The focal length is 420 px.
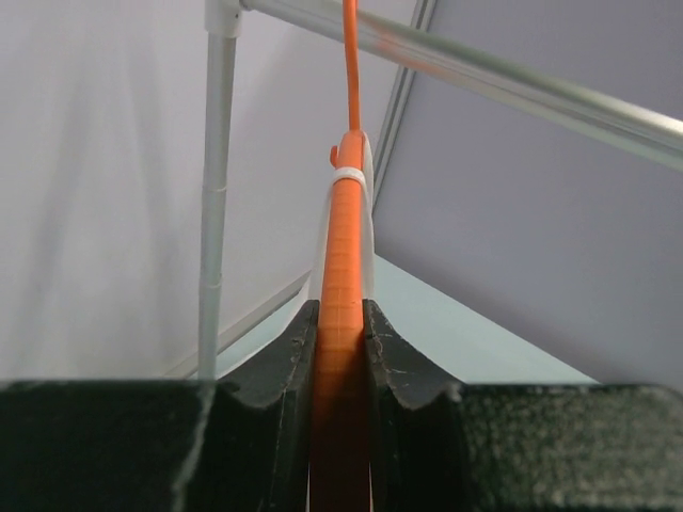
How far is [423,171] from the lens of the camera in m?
0.907

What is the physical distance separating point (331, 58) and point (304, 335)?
23.46 inches

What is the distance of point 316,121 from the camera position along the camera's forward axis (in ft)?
2.161

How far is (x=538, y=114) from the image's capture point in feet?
0.703

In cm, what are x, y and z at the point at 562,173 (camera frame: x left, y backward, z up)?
(-39.9, -75.9, 15.8)

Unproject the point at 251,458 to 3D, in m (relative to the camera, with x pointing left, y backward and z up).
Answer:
(0.011, -0.049, -0.023)

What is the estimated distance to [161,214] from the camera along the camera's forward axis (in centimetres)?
48.5

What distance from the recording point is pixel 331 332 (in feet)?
0.387

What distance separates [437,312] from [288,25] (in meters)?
0.616

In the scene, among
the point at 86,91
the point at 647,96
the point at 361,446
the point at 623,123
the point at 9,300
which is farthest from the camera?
the point at 647,96

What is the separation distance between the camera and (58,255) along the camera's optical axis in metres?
0.400

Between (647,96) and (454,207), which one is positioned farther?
(454,207)

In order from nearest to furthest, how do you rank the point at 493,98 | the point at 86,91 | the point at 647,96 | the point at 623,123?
the point at 623,123 → the point at 493,98 → the point at 86,91 → the point at 647,96

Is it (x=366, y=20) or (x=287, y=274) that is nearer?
(x=366, y=20)

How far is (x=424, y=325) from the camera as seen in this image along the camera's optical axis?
0.851 meters

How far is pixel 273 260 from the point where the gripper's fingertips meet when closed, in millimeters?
630

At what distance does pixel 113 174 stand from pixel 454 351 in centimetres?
65.4

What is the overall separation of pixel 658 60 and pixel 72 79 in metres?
0.773

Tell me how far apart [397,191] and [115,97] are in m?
0.672

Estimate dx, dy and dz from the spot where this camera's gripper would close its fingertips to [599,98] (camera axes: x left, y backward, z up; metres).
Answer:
(-0.123, -0.047, 0.094)

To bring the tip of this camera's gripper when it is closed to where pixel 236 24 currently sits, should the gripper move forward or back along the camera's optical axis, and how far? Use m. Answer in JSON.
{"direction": "forward", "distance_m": 0.149}

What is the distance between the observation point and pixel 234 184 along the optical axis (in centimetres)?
56.8

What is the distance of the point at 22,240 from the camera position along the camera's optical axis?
1.202 ft

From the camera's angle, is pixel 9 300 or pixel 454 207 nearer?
pixel 9 300

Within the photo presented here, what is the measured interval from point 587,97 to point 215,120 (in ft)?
0.888

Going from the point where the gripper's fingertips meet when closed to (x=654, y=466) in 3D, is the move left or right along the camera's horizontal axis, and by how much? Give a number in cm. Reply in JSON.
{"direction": "right", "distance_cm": 2.5}

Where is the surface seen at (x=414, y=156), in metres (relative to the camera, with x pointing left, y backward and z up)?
(-0.151, -0.903, 0.223)
